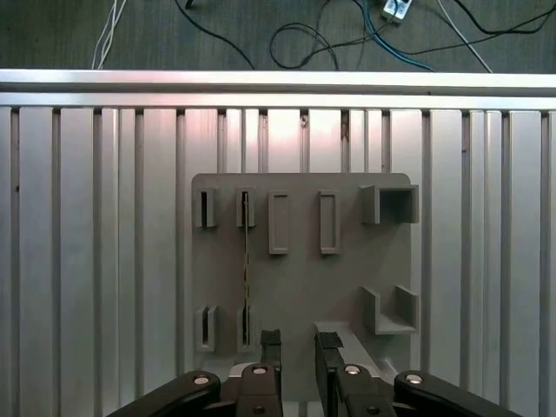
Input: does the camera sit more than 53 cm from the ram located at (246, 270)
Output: no
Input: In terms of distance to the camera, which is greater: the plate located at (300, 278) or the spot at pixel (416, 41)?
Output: the spot at pixel (416, 41)
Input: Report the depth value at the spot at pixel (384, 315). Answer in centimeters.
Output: 32 cm
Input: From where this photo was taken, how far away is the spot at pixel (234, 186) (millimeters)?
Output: 323 mm
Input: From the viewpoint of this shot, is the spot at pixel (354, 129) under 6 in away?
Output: no
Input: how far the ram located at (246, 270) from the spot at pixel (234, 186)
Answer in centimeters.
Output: 8 cm
